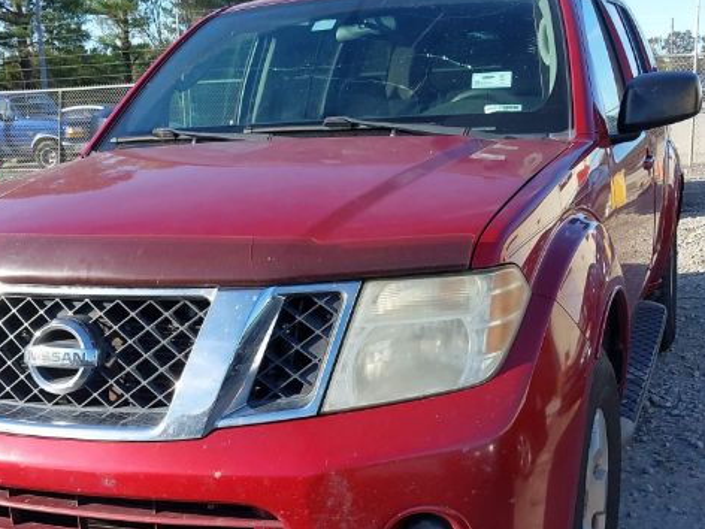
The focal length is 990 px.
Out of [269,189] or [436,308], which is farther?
[269,189]

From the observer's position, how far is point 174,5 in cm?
4283

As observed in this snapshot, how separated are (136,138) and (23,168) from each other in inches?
735

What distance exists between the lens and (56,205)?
247cm

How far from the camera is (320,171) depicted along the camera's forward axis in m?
2.55

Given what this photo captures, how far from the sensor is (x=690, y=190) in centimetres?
1308

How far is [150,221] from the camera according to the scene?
87.1 inches

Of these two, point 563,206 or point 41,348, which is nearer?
point 41,348

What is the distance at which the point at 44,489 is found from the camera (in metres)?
2.01

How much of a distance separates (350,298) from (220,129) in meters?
1.53

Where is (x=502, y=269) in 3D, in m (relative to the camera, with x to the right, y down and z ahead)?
(0.31, 0.01, 2.04)

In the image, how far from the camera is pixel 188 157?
2950 mm

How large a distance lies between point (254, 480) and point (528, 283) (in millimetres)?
711

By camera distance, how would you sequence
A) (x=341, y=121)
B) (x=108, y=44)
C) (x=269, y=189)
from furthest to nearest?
(x=108, y=44) → (x=341, y=121) → (x=269, y=189)

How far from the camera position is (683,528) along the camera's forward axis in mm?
3294

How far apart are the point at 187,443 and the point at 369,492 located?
373 mm

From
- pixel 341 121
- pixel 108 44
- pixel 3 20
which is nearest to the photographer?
pixel 341 121

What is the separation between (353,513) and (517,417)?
367mm

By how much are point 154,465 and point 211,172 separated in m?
0.97

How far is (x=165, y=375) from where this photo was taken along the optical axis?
2.02 m

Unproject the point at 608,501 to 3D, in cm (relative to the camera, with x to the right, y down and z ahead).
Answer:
(67, 62, 257)

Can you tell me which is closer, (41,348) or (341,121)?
(41,348)

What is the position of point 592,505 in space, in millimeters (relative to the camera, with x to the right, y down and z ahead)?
(594, 598, 2436)
